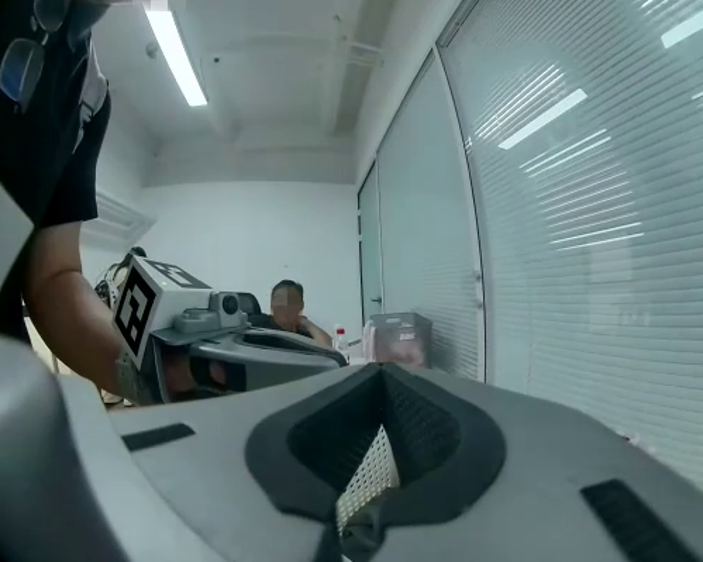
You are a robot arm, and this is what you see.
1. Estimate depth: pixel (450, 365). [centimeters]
Depth: 86.3 cm.
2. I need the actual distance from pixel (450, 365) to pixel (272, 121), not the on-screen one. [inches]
It comes to 148.9 in.
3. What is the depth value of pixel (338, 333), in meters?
Roughly 0.898 m from the viewpoint.
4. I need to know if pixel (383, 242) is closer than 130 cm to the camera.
Nope.
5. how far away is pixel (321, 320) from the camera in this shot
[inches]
It's about 108.1 in away.
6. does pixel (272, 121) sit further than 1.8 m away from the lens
Yep.
